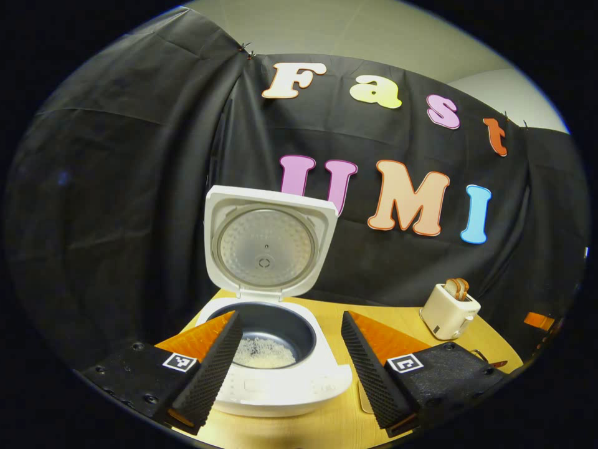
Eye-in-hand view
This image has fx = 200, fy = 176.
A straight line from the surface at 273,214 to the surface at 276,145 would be 52 cm long.
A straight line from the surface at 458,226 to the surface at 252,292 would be 80 cm long.
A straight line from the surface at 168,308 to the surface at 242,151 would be 76 cm long.
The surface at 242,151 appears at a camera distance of 72 cm.
